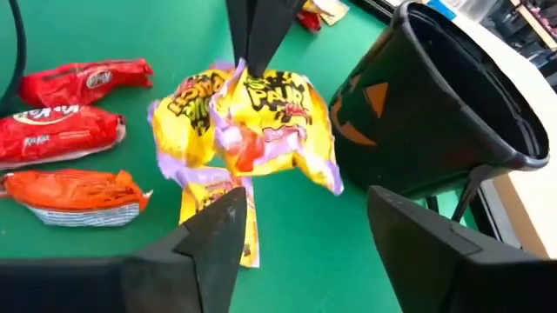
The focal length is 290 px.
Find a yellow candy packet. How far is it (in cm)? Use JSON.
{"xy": [267, 109], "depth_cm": 12.7}
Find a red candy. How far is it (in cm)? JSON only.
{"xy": [78, 83], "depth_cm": 19.2}
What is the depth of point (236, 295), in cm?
19.0
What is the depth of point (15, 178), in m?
0.150
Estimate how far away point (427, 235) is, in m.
0.070
